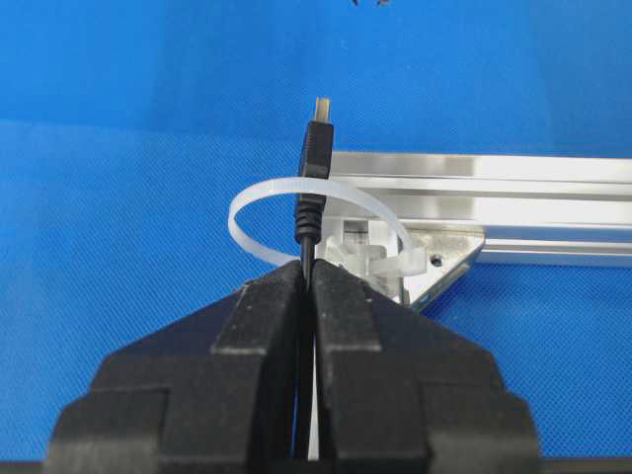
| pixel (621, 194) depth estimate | 8.4 inches |
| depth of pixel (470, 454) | 2.8 inches |
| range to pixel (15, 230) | 9.8 inches |
